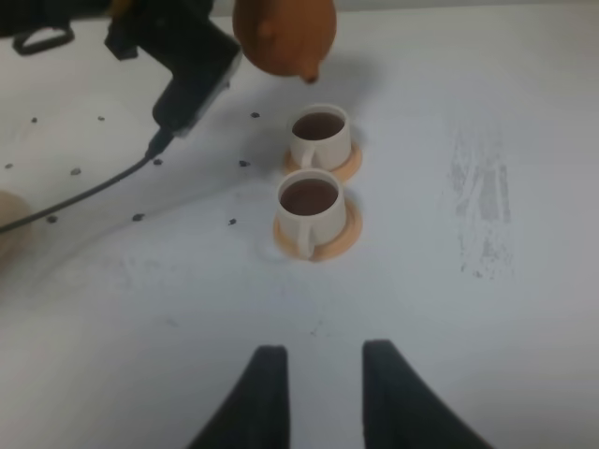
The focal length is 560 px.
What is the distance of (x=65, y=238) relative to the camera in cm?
49.6

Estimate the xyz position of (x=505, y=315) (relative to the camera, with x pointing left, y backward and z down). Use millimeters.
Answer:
(-145, -396, 61)

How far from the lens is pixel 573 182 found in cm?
46.8

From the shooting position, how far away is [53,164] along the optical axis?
0.565 meters

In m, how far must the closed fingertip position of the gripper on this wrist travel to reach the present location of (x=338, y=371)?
0.273

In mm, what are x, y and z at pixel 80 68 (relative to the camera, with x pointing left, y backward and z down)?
(259, -679, -190)

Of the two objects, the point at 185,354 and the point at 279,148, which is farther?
the point at 279,148

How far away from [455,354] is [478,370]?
1.8 centimetres

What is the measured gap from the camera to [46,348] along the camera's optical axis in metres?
0.425

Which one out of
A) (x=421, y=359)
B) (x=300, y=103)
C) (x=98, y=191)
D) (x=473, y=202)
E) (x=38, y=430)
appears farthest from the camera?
(x=300, y=103)

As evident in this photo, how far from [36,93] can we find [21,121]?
0.051m

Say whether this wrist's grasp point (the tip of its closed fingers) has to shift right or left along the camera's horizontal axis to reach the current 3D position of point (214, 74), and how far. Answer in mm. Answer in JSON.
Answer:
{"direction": "left", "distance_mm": 55}

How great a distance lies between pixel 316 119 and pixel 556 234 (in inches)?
8.53

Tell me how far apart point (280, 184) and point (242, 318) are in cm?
10.5

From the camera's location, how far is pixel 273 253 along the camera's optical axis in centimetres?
45.7

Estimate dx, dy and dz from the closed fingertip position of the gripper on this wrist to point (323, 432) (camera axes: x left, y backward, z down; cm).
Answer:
(-1.2, -23.8, 9.8)

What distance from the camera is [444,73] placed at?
0.589m

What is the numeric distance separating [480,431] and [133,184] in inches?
14.29

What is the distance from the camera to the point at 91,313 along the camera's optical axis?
44.0 centimetres

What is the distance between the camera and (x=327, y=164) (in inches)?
19.20

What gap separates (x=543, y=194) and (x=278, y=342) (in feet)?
0.814

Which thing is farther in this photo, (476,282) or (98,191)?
(98,191)

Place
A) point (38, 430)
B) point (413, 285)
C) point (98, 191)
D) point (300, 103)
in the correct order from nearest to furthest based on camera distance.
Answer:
point (38, 430)
point (413, 285)
point (98, 191)
point (300, 103)

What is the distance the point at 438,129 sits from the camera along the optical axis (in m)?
0.532

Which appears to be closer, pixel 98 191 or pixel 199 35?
pixel 199 35

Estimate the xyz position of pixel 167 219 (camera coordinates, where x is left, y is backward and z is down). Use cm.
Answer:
(11.5, -49.7, -0.8)

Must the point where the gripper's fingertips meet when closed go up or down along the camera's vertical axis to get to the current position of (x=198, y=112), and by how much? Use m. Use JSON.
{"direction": "up", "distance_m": 0.104}
